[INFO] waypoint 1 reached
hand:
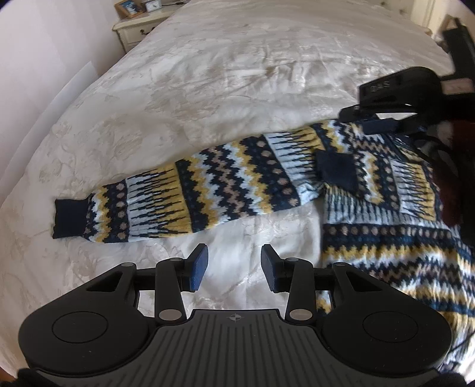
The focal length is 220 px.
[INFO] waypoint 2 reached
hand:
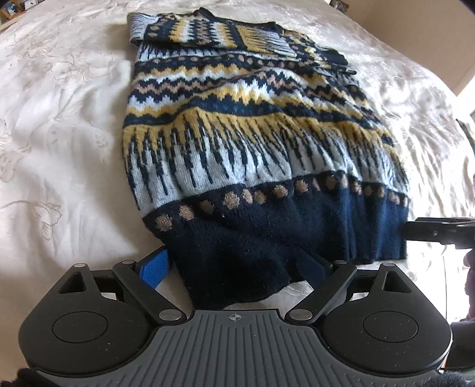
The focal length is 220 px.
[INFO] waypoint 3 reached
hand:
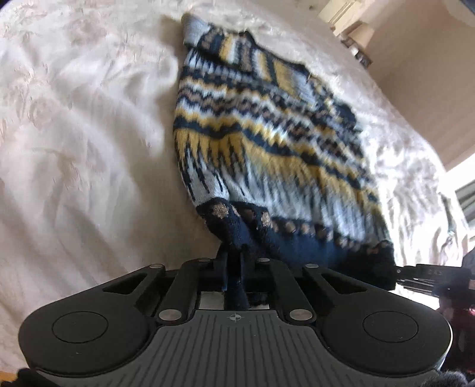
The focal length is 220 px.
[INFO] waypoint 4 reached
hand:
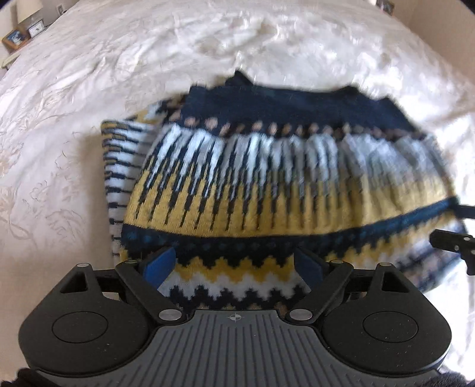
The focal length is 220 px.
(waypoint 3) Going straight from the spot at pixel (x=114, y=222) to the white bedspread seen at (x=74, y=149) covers 2.8 in.
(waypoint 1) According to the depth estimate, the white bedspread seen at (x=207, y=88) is 16.0 in from the camera.
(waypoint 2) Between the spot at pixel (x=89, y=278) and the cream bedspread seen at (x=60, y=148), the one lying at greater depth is the cream bedspread seen at (x=60, y=148).
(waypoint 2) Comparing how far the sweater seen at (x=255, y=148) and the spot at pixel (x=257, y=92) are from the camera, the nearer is the sweater seen at (x=255, y=148).
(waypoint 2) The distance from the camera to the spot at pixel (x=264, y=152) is 7.2 in.
